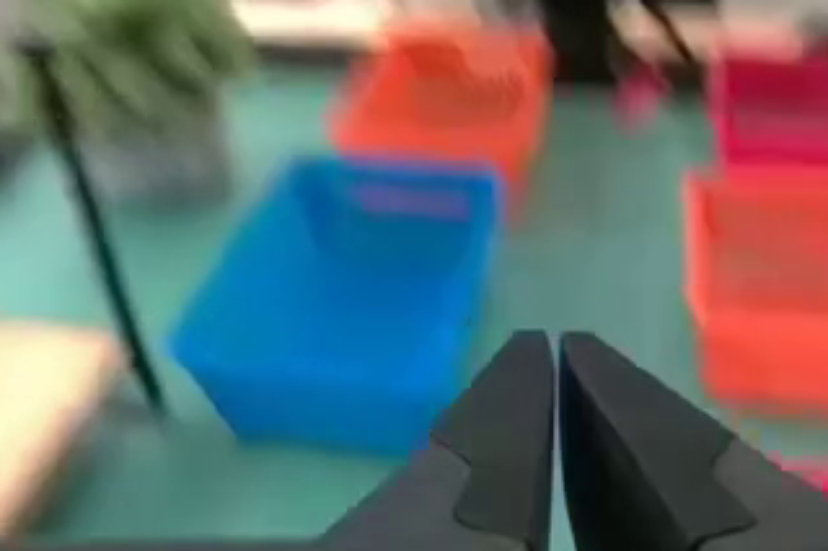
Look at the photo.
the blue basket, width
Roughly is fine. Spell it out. twelve centimetres
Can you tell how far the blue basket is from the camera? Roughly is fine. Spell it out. forty-one centimetres
